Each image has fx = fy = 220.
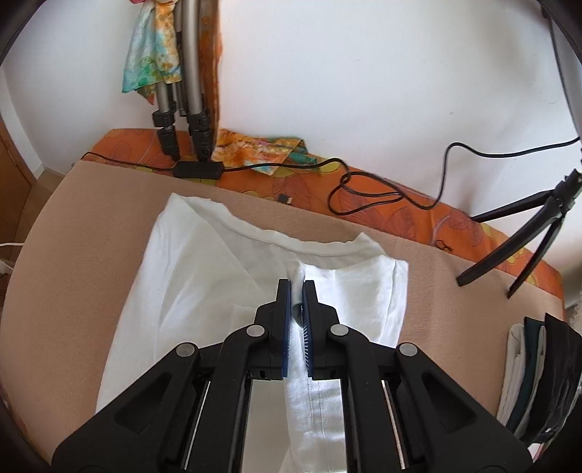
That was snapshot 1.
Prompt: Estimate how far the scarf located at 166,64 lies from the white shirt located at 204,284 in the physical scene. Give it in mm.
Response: about 201 mm

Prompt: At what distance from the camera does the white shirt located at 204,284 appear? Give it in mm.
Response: about 176 mm

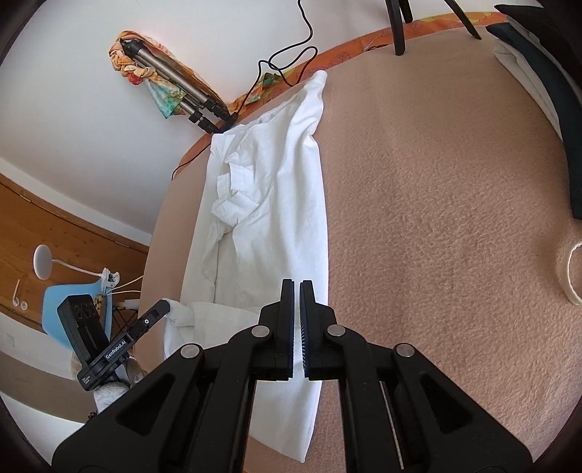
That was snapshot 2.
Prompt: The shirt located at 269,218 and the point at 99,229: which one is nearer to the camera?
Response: the shirt located at 269,218

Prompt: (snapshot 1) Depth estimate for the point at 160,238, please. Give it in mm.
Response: about 181 mm

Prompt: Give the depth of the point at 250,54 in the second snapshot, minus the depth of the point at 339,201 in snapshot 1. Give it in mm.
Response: 86 mm

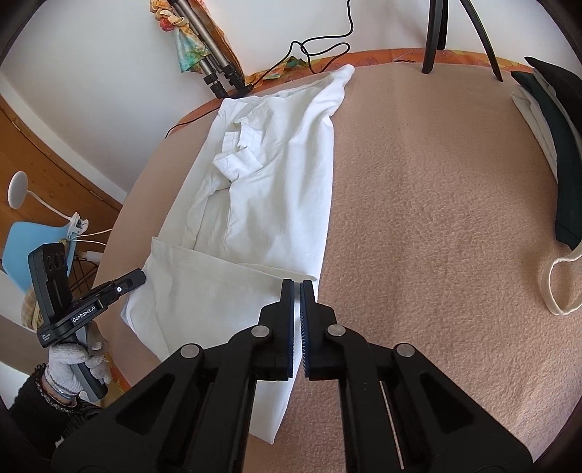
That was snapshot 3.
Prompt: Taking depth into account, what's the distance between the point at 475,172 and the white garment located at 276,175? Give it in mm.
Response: about 177 mm

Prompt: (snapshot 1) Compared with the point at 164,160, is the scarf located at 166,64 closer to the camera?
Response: yes

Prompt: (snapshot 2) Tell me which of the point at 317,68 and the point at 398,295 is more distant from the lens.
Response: the point at 317,68

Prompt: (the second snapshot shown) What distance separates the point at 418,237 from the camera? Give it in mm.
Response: about 130 mm

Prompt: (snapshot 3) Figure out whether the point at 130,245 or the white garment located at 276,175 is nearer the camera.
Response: the white garment located at 276,175

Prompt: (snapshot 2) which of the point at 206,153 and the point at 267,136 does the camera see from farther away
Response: the point at 206,153

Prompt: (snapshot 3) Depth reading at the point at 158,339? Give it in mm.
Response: about 174 mm

